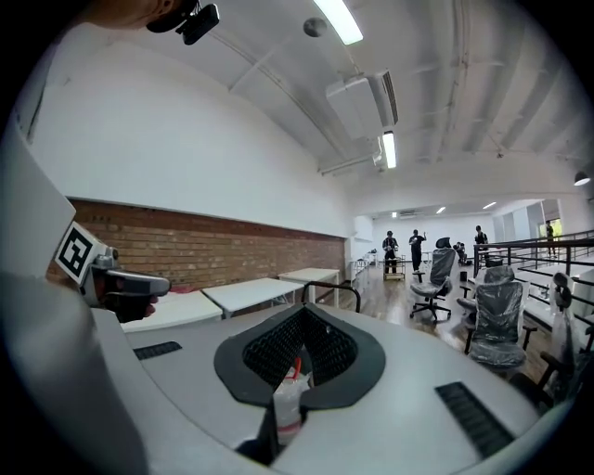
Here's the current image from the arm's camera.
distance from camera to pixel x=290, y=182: 2072mm
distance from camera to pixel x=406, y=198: 3250mm
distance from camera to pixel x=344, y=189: 4196mm
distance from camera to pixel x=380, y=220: 6020mm
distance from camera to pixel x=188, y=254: 1037mm
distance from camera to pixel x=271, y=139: 1761mm
